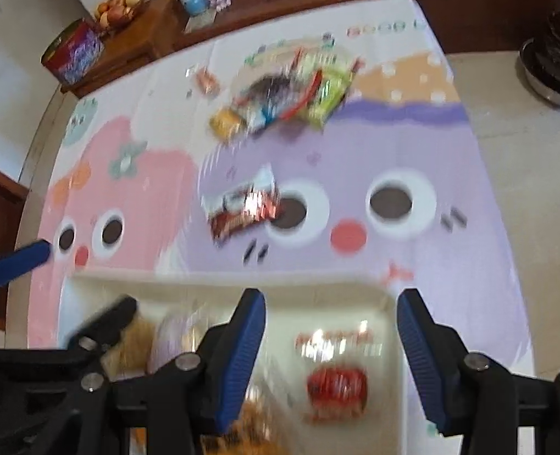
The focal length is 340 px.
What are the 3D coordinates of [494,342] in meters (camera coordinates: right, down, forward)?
(0.171, 0.098, 0.223)

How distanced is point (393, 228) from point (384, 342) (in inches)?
3.97

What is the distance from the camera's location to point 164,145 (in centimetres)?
42.4

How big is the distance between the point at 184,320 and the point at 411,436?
20.9cm

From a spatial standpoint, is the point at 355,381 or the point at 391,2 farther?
the point at 391,2

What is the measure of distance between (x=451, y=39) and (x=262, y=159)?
3.720 feet

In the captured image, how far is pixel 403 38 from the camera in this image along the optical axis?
36.2 cm

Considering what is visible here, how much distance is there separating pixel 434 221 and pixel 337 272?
9.9 centimetres

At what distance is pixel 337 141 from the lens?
1.104 ft

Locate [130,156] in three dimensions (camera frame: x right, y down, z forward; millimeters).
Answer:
(-218, -97, 442)

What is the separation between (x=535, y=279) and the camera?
756mm

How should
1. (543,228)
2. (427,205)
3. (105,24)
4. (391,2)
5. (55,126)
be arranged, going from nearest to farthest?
1. (427,205)
2. (391,2)
3. (543,228)
4. (105,24)
5. (55,126)

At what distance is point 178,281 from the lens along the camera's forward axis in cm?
26.2

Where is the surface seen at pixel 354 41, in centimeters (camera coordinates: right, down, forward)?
(9.2, -24.4, 38.5)

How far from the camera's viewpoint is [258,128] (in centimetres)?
37.8

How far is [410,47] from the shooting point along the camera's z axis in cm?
35.3

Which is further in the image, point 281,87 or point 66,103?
point 66,103

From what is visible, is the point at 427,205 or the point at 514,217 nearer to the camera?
the point at 427,205

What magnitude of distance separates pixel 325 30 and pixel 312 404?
1.476 feet

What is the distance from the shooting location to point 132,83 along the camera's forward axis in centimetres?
51.9

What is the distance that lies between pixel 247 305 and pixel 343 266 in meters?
0.189

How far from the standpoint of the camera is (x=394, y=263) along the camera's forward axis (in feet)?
0.907

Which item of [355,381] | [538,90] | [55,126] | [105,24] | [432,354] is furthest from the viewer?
[55,126]
